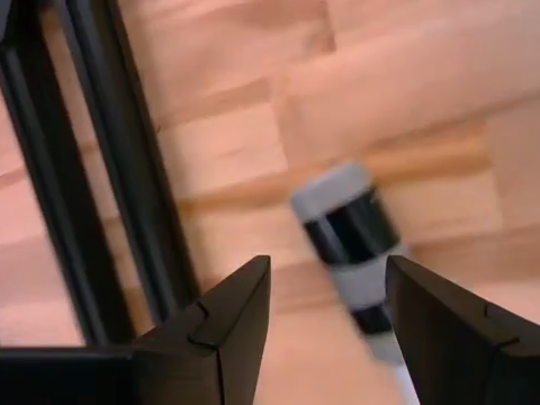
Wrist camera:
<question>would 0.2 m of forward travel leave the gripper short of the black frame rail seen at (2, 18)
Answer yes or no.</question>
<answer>No.</answer>
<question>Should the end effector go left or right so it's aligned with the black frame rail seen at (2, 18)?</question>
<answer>Left.</answer>
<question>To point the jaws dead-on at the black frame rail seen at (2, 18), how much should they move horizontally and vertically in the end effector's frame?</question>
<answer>Left by 0.155 m, up by 0.081 m.</answer>
